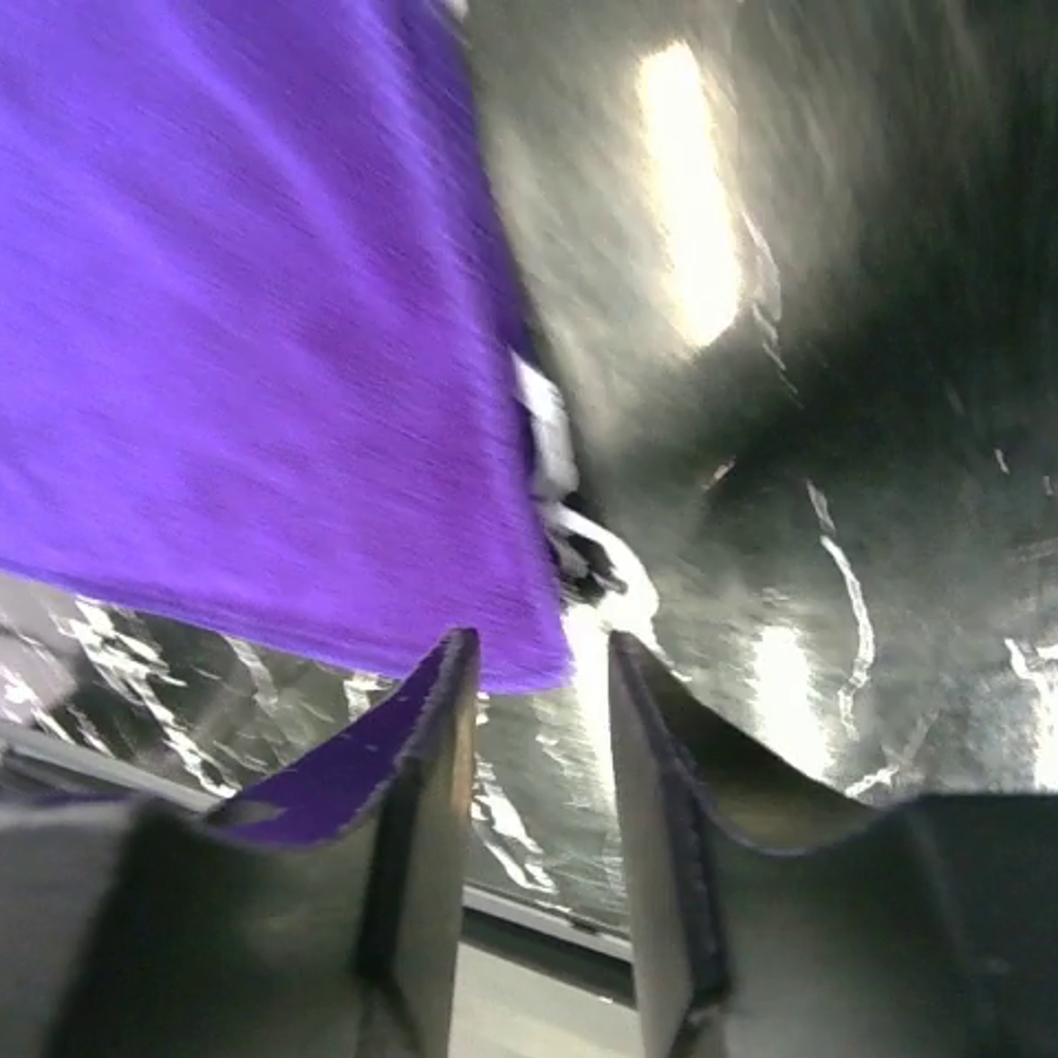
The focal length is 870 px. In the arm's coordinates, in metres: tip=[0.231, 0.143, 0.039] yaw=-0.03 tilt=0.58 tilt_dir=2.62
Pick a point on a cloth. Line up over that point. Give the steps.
Cloth: pixel (181, 307)
Where the gripper would land: (614, 565)
Offset right in the picture ≈ -0.104 m
Offset up in the picture ≈ 0.036 m
Picture right, in the arm's axes = (cos(yaw), sin(yaw)) = (cos(-0.03), sin(-0.03)) = (1.000, -0.030)
Picture up, in the arm's axes = (-sin(yaw), cos(yaw)) = (0.030, 1.000)
Move = offset right × picture right + offset up × picture up = -0.104 × (1.000, -0.030) + 0.036 × (0.030, 1.000) = (-0.103, 0.039) m
Goal = tip + move = (0.231, 0.143) + (-0.103, 0.039) = (0.128, 0.182) m
Distance to move = √((-0.103)² + 0.039²) = 0.110 m
Lined up already (within 0.02 m)? 0.110 ≥ 0.02, so no
